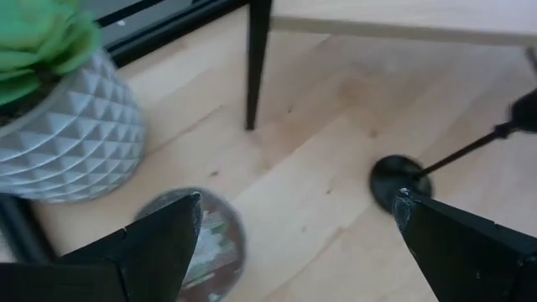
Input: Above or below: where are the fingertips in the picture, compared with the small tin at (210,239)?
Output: The fingertips appear above the small tin at (210,239) in the picture.
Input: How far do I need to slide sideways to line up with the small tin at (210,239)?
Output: Something like 6.7 cm left.
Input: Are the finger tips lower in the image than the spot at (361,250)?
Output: No.
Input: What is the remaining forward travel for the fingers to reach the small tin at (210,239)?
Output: Estimated 11.3 cm.
